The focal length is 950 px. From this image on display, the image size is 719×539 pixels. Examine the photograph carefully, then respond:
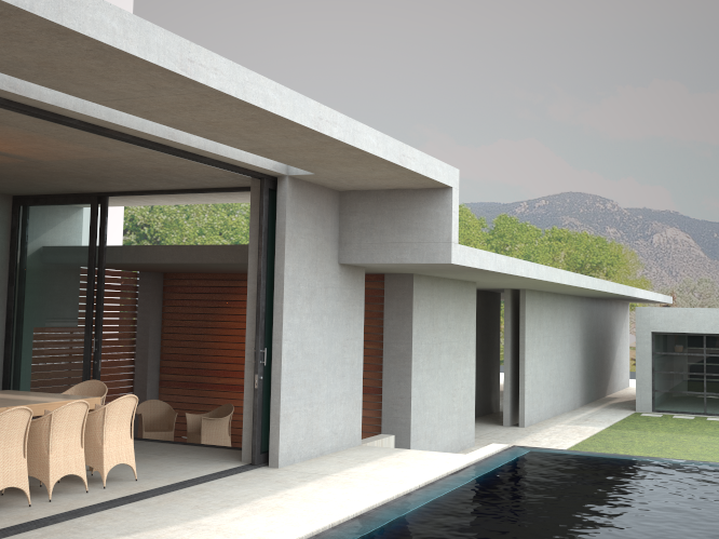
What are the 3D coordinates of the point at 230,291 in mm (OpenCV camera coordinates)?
(-2198, 365, 16223)

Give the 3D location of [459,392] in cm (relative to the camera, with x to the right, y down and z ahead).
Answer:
(172, 212, 1664)

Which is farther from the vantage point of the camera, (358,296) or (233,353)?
(233,353)

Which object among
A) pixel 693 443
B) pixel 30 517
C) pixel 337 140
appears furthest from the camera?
pixel 693 443

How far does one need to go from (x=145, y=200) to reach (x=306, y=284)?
362cm

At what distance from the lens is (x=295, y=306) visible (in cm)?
1099

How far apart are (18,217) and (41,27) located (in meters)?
8.73

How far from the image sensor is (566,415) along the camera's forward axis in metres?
24.0

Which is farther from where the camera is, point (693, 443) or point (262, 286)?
point (693, 443)

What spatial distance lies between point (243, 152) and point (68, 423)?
324 cm

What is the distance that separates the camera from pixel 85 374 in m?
12.7

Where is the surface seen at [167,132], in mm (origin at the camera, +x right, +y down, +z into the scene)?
(-1754, -1255, 8641)

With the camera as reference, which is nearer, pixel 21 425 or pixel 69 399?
pixel 21 425

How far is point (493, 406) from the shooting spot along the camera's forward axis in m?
24.1

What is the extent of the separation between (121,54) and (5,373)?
28.7 ft

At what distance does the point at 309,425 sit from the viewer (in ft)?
37.2

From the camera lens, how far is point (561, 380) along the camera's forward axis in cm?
2441

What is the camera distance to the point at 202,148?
9168 millimetres

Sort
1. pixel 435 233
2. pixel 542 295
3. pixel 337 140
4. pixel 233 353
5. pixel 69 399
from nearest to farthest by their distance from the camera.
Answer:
pixel 337 140
pixel 69 399
pixel 435 233
pixel 233 353
pixel 542 295

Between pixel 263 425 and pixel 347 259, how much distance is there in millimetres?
2411

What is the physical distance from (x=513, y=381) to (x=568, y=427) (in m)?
1.52

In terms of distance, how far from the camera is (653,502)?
936cm

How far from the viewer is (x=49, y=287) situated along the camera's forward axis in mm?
13080
